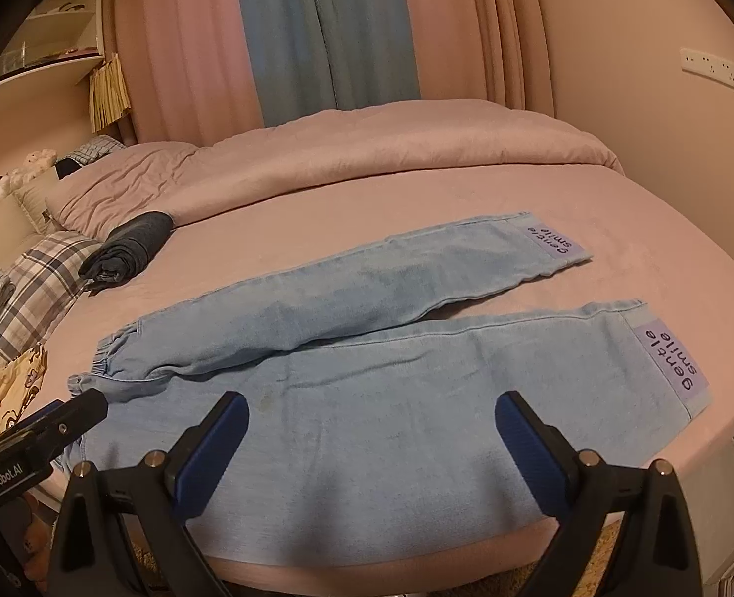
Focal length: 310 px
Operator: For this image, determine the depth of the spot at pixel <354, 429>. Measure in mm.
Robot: 197 millimetres, roughly.
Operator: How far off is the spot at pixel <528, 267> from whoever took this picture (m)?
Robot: Around 0.297 metres.
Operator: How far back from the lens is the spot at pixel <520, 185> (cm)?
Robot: Approximately 49.6 centimetres.
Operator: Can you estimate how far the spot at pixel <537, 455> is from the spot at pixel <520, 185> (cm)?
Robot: Straight line: 55.0 centimetres.
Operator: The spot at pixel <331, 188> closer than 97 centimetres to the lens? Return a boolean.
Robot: true
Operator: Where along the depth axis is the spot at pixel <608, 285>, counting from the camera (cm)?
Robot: Roughly 25.5 centimetres from the viewpoint.
